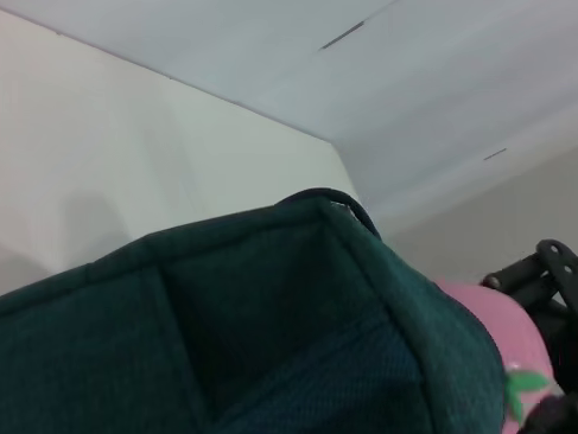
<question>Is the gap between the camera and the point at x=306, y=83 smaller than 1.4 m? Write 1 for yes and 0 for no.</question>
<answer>1</answer>
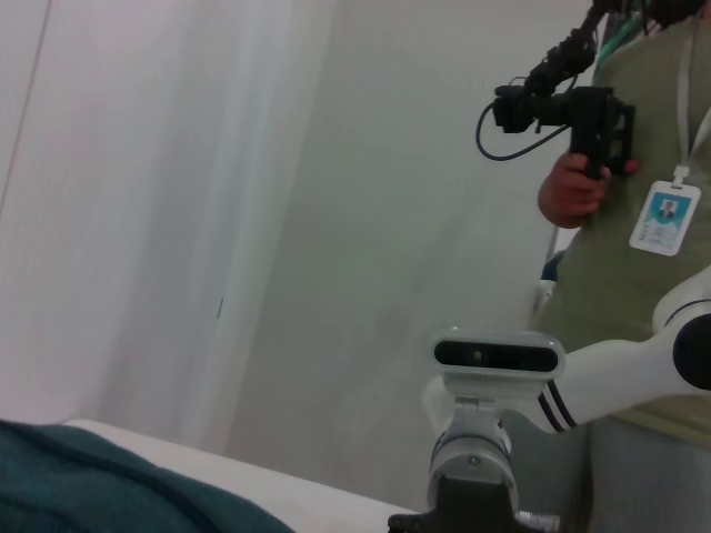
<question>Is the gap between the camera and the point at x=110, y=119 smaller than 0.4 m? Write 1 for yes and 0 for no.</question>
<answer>0</answer>
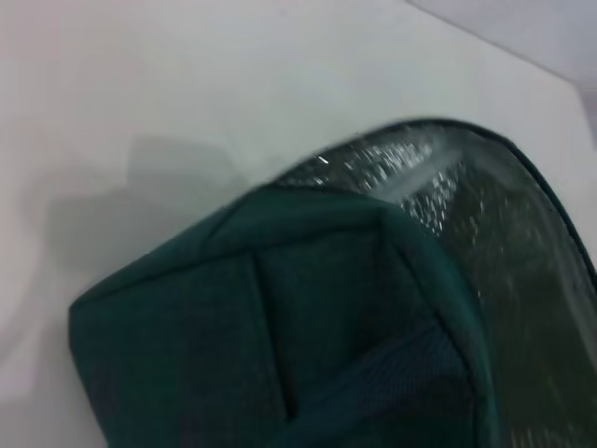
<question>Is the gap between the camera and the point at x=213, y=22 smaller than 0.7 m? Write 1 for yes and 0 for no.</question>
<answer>1</answer>
